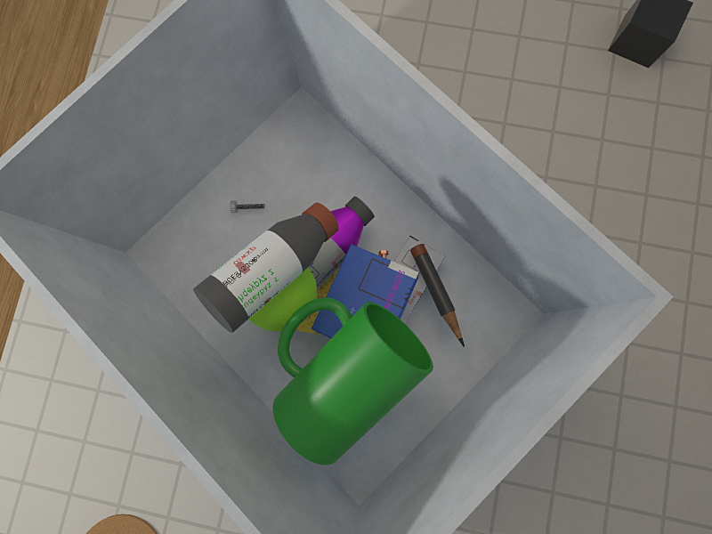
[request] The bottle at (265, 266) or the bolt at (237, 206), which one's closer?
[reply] Pretty sure it's the bottle.
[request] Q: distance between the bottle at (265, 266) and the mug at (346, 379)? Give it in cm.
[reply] Around 10.1 centimetres, point to point.
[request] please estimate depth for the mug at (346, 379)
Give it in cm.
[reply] The mug at (346, 379) sits about 34.9 centimetres away.
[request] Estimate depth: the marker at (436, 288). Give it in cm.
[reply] It's roughly 48.3 centimetres from the lens.
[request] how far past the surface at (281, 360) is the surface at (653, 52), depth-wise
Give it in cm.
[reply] Estimated 14.4 centimetres.
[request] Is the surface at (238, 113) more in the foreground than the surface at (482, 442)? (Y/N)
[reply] N.
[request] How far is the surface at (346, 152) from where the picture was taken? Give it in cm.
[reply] 56.4 centimetres.
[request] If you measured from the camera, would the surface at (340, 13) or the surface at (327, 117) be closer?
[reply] The surface at (340, 13) is nearer the lens.
